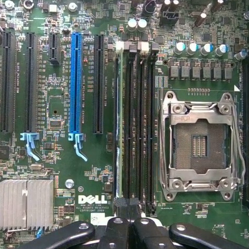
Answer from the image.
Q: For the spot at (x=16, y=134) and the spot at (x=116, y=239), which is farther from the camera?
A: spot at (x=16, y=134)
Q: If I'm looking through this camera, how far away is the spot at (x=230, y=231)? In inches, please. Digits only.
A: 8.0
Q: Compute the depth of the long green ram stick located at (x=118, y=125) in camera coordinates. In inches, please. Digits only.
A: 7.6
Q: what is distance of the spot at (x=157, y=207) to the camera
In inches, please. Digits only.
A: 7.8
Q: Estimate the camera's range to the spot at (x=90, y=155). In inches, please. Digits only.
A: 7.6
Q: Estimate the distance between the camera and the spot at (x=213, y=33). In inches, please. Digits only.
A: 8.2
Q: the depth at the spot at (x=207, y=209)? In inches, please. Digits only.
A: 7.9
